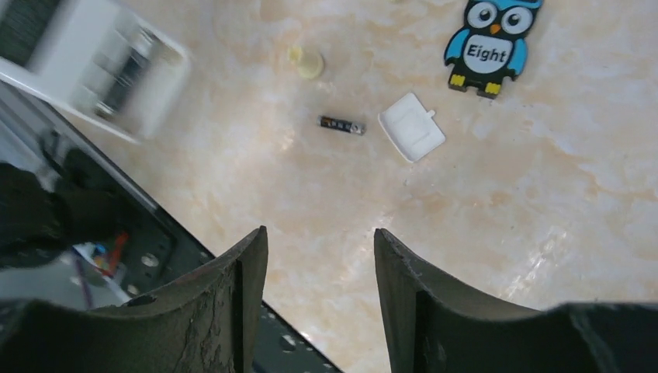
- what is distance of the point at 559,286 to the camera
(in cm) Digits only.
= 24.6
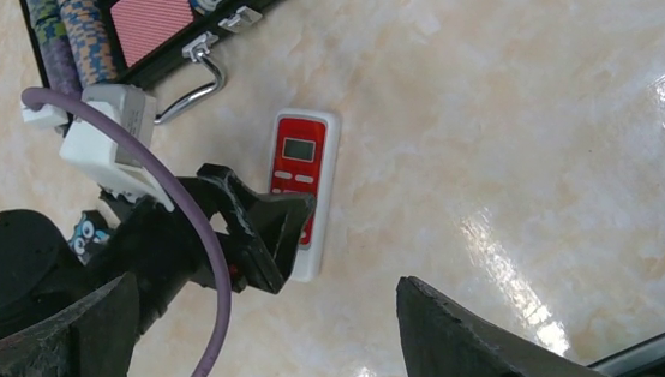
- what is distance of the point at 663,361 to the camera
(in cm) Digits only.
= 31.3
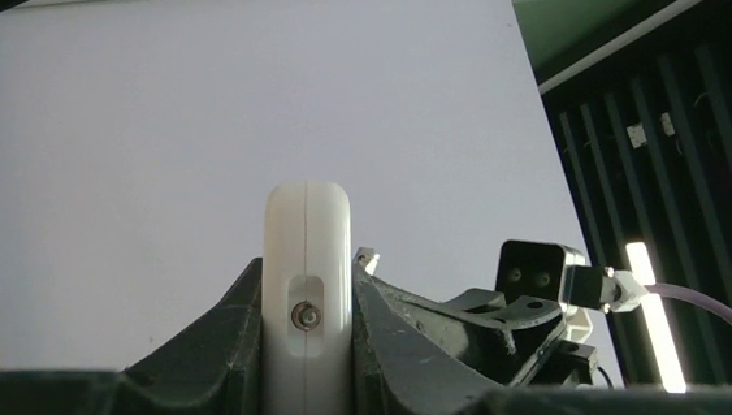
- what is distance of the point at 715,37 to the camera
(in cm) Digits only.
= 210.9
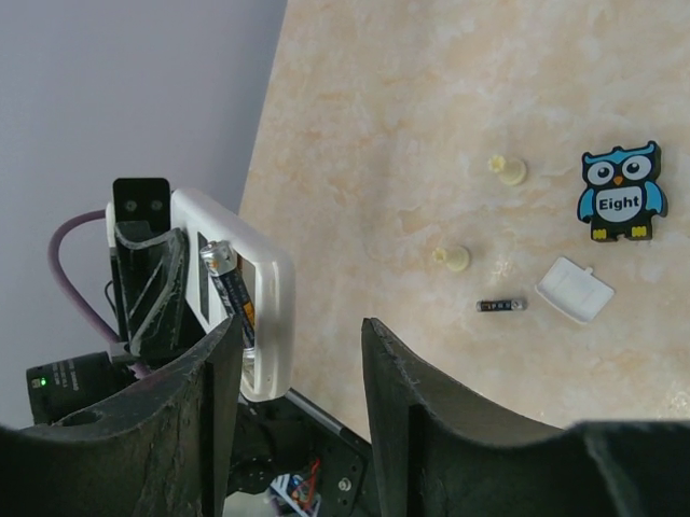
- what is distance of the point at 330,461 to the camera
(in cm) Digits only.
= 52.9
